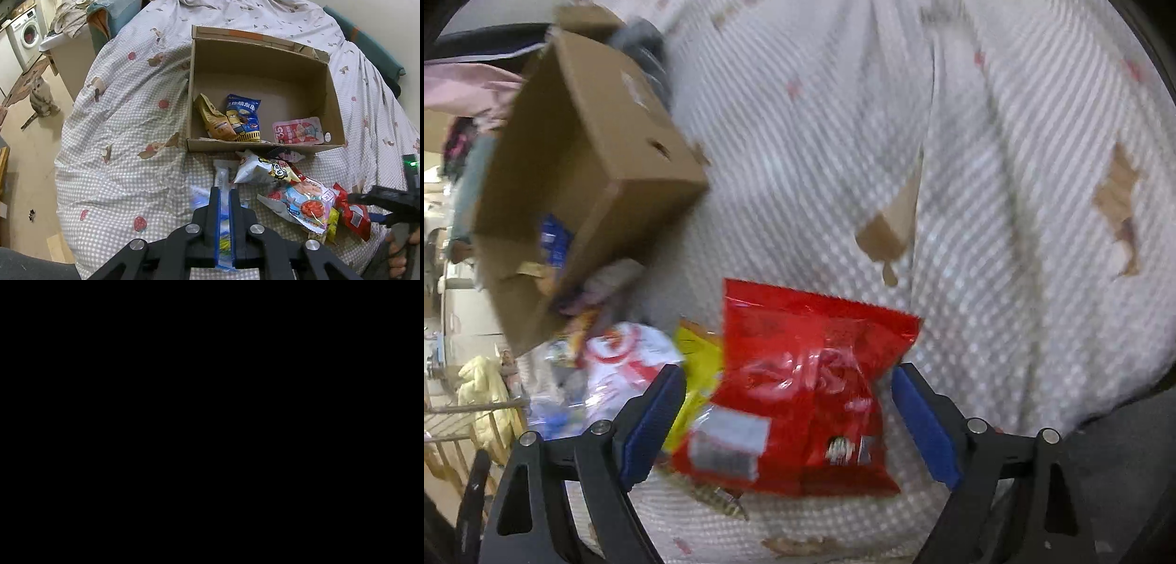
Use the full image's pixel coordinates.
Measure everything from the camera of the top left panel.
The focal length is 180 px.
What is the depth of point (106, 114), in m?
0.322
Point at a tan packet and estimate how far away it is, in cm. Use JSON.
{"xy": [211, 120], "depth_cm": 31.1}
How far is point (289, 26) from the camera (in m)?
0.785
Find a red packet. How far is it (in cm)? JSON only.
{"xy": [355, 218], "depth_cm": 22.5}
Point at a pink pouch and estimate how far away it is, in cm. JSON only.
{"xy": [298, 131], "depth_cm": 35.7}
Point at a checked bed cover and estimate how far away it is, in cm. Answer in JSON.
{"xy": [120, 136], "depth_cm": 30.7}
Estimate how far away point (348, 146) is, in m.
0.378
